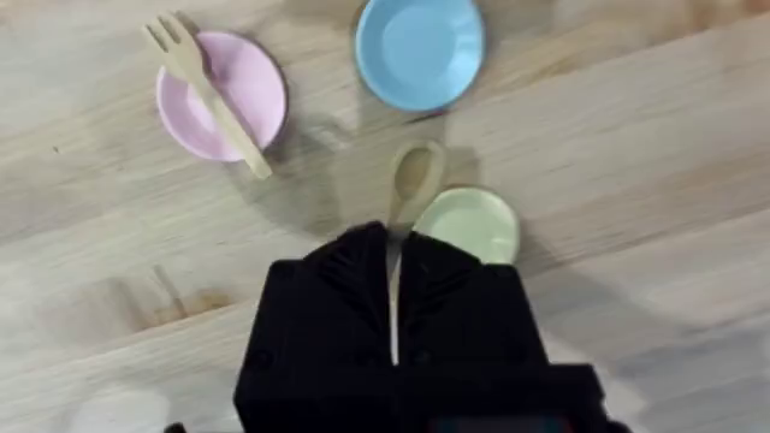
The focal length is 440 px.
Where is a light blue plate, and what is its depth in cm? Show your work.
Pixel: (421, 35)
Opposite edges: (356, 55), (483, 55)
Size in the image = 483 - 356 = 127 px
Physical size ≈ 7.9 cm
Depth = focal length × physical size / size in the image = 440 × 7.9 / 127 = 27.4 cm
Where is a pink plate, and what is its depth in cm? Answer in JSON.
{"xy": [244, 73], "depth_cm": 27.5}
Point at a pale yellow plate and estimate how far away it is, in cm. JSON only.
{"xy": [469, 218], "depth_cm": 31.2}
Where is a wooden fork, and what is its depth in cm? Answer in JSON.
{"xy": [170, 37], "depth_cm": 26.3}
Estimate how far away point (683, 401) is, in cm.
37.1
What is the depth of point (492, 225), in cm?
31.2
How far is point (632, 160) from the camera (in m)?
0.310
